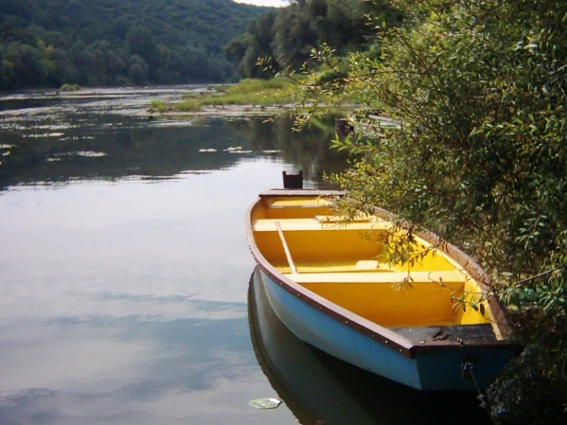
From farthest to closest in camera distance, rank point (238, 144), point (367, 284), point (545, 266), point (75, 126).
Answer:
point (75, 126) > point (238, 144) > point (367, 284) > point (545, 266)

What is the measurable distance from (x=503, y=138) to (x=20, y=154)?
57.0ft

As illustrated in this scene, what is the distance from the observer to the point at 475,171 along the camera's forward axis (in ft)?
13.9

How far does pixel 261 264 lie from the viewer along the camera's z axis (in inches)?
235

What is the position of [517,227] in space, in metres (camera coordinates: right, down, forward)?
(1.31, 0.08, 4.20)

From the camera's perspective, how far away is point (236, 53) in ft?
236

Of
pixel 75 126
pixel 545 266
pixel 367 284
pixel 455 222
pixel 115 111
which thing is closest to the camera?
pixel 545 266

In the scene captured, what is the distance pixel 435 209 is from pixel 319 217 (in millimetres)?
3378

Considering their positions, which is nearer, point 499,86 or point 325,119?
point 499,86

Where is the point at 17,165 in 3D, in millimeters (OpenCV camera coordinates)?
(-6214, -1106, 17501)

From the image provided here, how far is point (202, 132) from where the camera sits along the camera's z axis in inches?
979

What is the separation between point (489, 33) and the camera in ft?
13.4

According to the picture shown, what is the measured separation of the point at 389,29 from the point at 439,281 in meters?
1.92

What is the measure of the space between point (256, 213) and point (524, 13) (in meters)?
5.01

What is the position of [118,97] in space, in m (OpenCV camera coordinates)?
(-12.29, -8.55, 55.83)

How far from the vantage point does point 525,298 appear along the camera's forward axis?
3873 mm

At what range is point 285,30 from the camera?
166 ft

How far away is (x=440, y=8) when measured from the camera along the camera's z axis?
4.52 meters

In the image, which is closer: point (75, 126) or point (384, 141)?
point (384, 141)

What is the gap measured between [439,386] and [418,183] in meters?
1.21

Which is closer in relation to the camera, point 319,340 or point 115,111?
point 319,340

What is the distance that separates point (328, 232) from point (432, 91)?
320 centimetres

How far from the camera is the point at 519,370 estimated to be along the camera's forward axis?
16.4 feet
